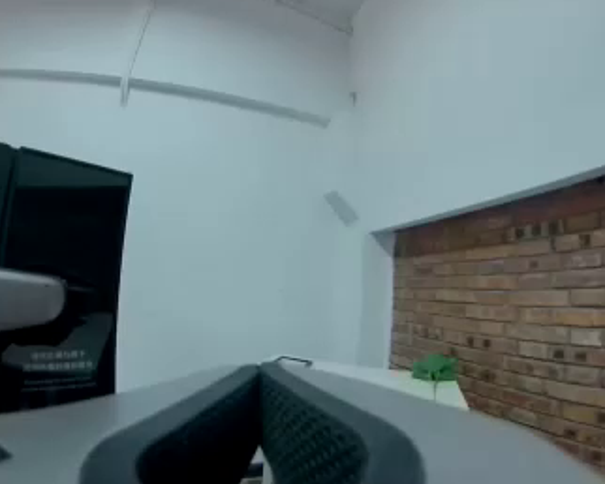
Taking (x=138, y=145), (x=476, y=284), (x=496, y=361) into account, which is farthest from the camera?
(x=138, y=145)

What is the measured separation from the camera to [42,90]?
1.04 meters

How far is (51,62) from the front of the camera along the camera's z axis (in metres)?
1.02

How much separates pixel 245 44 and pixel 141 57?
0.65m

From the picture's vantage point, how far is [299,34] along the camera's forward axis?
1699 millimetres

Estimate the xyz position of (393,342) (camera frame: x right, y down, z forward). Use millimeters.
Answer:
(507, 552, 1526)

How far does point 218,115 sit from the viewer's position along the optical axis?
146.6 centimetres

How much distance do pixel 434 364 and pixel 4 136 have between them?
2.32 m

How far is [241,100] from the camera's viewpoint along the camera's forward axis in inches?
58.71

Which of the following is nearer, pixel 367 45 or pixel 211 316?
pixel 211 316

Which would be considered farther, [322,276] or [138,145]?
[322,276]

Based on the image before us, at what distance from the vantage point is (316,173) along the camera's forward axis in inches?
66.28

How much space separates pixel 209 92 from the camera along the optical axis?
1.41m

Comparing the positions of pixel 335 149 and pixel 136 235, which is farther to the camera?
pixel 335 149

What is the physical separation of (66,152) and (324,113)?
1.52m

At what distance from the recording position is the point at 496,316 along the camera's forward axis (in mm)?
1003

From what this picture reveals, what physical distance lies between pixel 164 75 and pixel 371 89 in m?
1.25

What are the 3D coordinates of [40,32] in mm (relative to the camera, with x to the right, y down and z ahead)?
(-1530, -1254, 982)

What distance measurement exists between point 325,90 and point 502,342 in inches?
65.88

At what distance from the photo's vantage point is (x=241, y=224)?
4.785ft

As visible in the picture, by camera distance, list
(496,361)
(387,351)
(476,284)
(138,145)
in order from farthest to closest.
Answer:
(387,351) > (138,145) > (476,284) > (496,361)

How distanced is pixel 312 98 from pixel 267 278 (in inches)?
45.37

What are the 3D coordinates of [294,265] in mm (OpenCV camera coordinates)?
(-44, 129, 1555)
